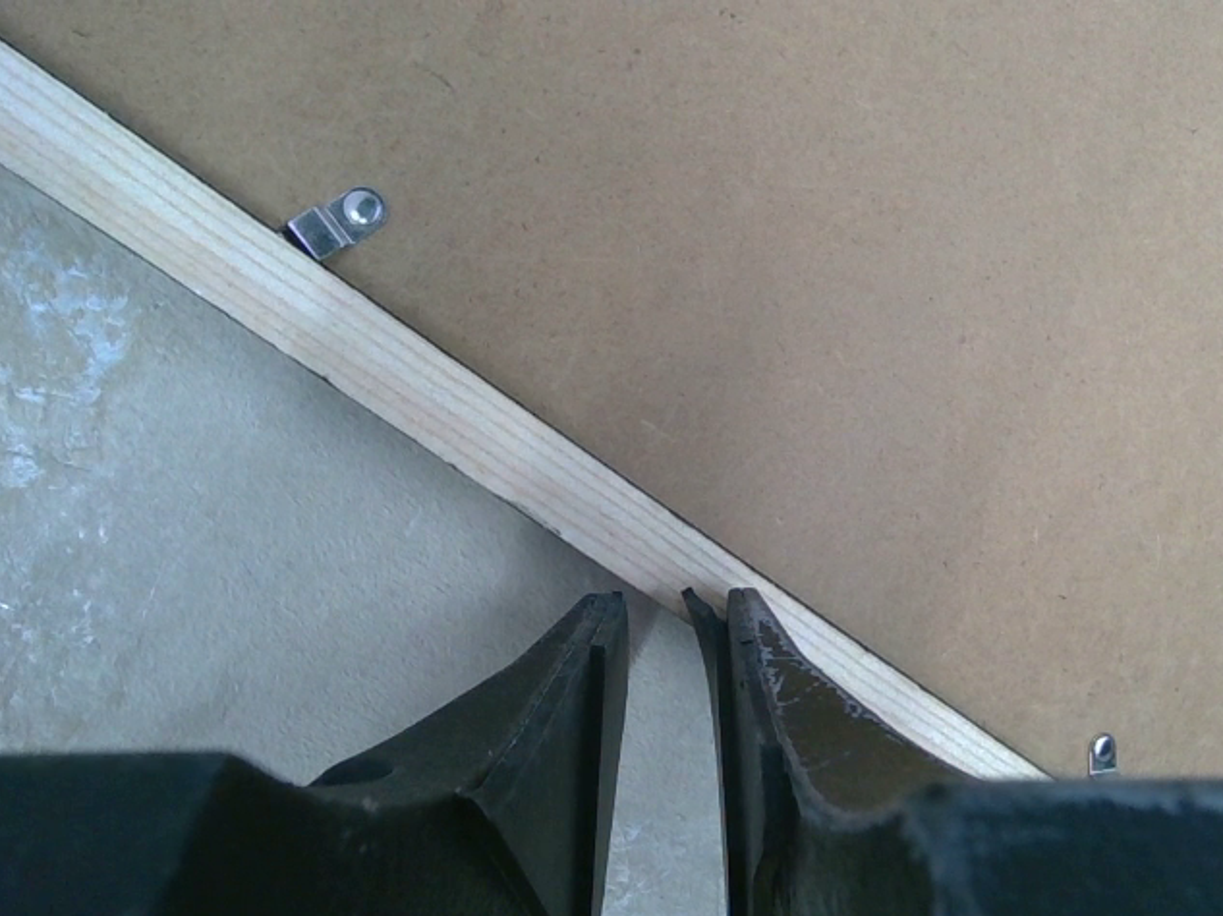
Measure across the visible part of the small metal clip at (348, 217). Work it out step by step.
True span ≈ 1.6 cm
Opposite edges: (295, 244), (384, 200)
Span in the image = √((384 − 295)² + (244 − 200)²) = 99 px
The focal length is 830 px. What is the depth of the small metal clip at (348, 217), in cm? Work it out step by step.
Depth = focal length × true span ÷ span in the image = 830 × 1.6 ÷ 99 = 13.4 cm
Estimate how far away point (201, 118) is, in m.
0.131
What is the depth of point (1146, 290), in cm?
19.5
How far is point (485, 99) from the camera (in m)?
0.145
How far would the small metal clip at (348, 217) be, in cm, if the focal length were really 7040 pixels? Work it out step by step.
Depth = focal length × true span ÷ span in the image = 7040 × 1.6 ÷ 99 = 113.8 cm
